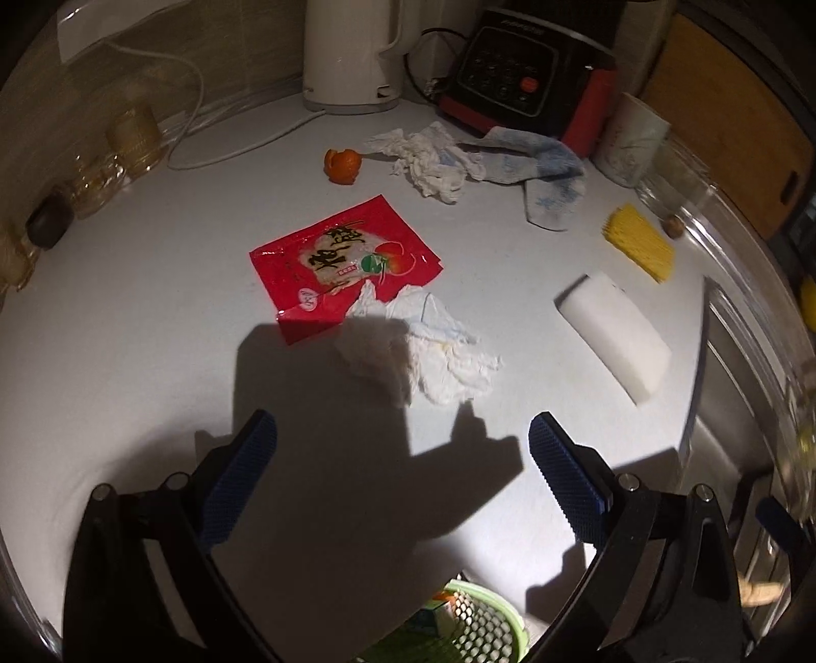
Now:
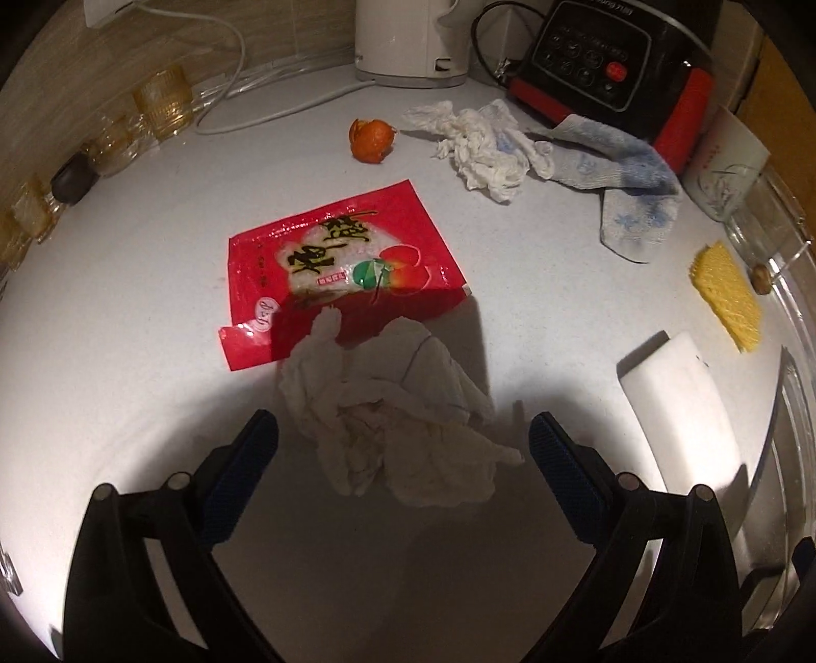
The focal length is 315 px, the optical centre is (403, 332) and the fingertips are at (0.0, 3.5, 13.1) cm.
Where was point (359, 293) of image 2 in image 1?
[370, 277]
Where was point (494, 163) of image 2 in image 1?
[441, 174]
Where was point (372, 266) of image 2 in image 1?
[373, 258]
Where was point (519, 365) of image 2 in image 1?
[486, 308]
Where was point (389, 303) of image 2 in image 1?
[393, 280]
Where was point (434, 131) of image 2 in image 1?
[390, 153]
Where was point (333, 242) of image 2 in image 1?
[339, 245]
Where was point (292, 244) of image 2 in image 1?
[308, 250]
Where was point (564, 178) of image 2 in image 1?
[494, 177]
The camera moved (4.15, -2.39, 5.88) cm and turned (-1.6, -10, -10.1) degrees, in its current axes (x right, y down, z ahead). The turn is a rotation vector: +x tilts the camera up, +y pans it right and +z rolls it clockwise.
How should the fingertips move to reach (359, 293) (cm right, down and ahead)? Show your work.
Match in image 1: (370, 277)
Lens distortion: small
Corrected for the turn = (370, 277) rotated by (1.6, 10, 10.1) degrees = (436, 268)
Shift in x = 436 - 359 = 77 px
Pixels from centre = 436 - 403 = 33 px
Depth = (focal length · move right - pixels from centre · move ahead) / shift = (315 · 4.15 - 33 · 5.88) / 77 = (1307.25 - 194.04) / 77 = 1113.21 / 77 = 14.5 cm
Right of the camera = (x - centre x) · depth / focal length = (359 - 403) · 14.5 / 315 = -2.0 cm
Down from the camera = (y - centre y) · depth / focal length = (293 - 332) · 14.5 / 315 = -1.8 cm
Offset = (right, down, depth) - fingertips = (-2.0, -1.8, 14.5) - (0.0, 3.5, 13.1) = (-2.0, -5.3, 1.4) cm
Would closing now pinch that exact spot? no
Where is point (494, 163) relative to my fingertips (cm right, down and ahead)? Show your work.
Match in image 1: (441, 174)
Lens distortion: too large to triangulate
Depth ≈ 18.1 cm
Right of the camera ≈ 6.1 cm
Down from the camera ≈ -11.2 cm
Offset = (right, down, depth) - fingertips = (6.1, -11.2, 18.1) - (0.0, 3.5, 13.1) = (6.1, -14.7, 5.0) cm
Would closing now pinch that exact spot? no
